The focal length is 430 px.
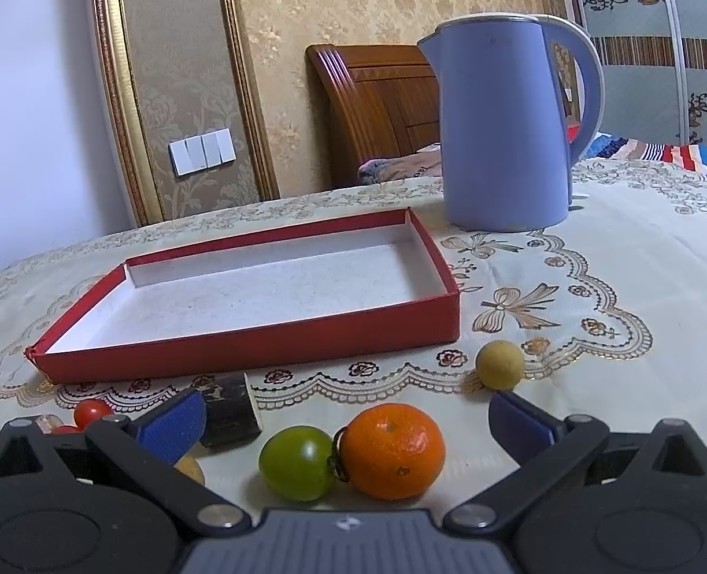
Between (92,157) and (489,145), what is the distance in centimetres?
99.4

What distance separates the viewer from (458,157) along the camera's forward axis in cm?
44.7

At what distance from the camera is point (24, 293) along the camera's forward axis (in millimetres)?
528

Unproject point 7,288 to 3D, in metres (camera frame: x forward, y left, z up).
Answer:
(0.584, 0.613, -0.002)

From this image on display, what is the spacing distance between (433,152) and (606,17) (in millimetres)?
2756

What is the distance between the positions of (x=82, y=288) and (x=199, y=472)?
44.0 centimetres

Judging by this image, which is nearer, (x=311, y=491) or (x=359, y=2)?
(x=311, y=491)

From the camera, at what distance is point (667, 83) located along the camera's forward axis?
2.40 metres

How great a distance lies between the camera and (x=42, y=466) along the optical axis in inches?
2.31

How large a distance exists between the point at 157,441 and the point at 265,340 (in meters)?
0.17

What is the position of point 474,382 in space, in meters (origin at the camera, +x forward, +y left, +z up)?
(0.233, -0.068, -0.054)

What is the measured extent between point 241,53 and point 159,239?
2.317ft

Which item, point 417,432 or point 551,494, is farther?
point 417,432

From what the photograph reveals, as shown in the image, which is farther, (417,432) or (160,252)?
(160,252)

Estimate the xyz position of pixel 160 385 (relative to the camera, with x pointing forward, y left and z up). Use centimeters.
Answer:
(27.4, 13.4, -6.9)

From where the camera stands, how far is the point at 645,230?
38.0 cm

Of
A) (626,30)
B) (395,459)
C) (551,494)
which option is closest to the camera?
(551,494)

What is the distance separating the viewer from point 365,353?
271 millimetres

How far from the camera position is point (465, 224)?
46.4cm

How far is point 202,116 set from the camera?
1.03 metres

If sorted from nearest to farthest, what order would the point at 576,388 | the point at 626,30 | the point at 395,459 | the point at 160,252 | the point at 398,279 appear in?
1. the point at 395,459
2. the point at 576,388
3. the point at 398,279
4. the point at 160,252
5. the point at 626,30

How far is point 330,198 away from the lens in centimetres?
67.3

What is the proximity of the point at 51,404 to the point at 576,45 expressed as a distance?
0.62 meters
